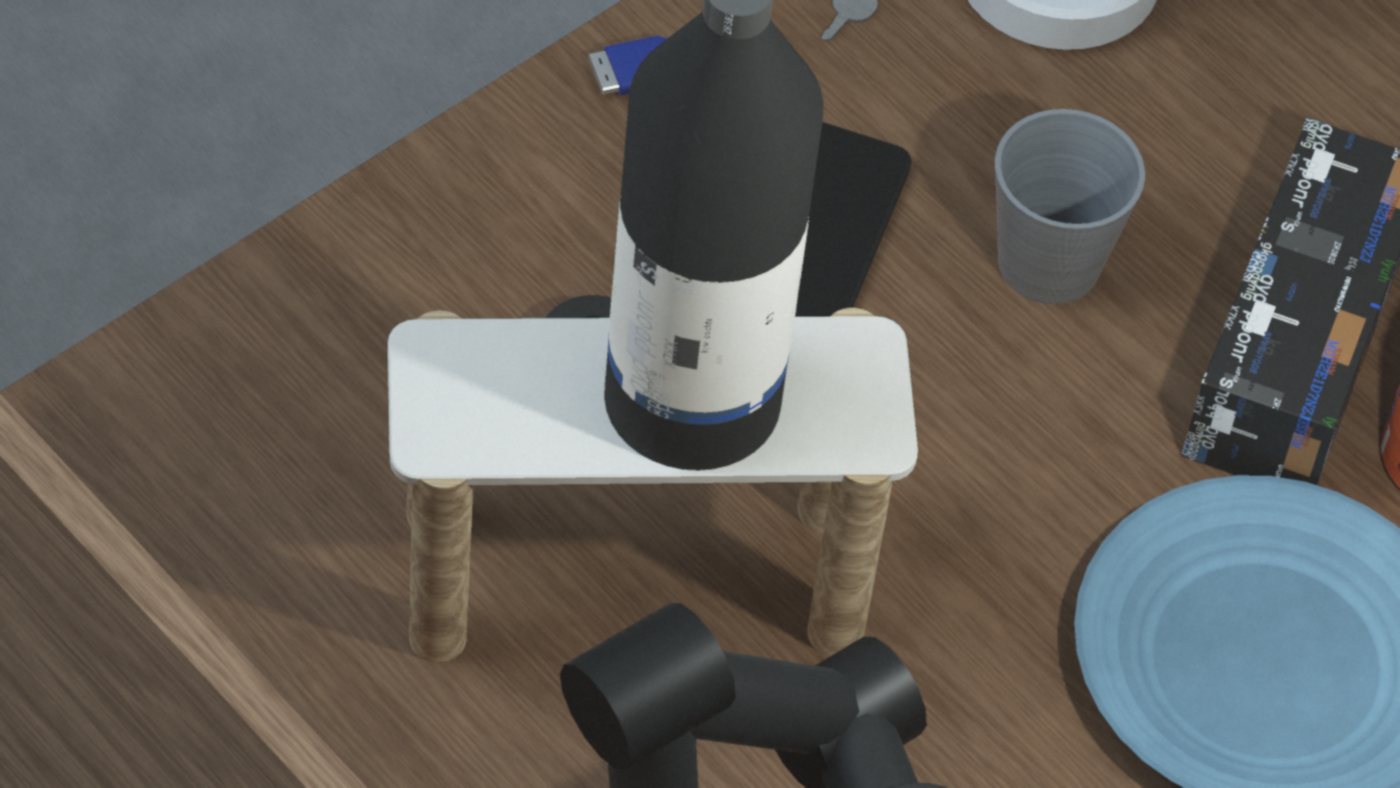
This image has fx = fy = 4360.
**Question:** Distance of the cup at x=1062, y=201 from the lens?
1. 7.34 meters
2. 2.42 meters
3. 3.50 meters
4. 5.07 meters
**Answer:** 2

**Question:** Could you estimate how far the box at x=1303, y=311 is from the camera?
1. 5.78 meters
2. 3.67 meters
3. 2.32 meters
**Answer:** 3

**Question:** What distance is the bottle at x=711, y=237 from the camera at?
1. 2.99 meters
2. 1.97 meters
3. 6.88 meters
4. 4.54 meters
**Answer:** 2

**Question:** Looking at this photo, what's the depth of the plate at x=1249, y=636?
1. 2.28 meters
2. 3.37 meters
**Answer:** 1

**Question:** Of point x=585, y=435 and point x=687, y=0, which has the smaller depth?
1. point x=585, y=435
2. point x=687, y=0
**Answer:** 1

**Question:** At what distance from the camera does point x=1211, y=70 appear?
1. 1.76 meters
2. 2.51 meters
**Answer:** 2

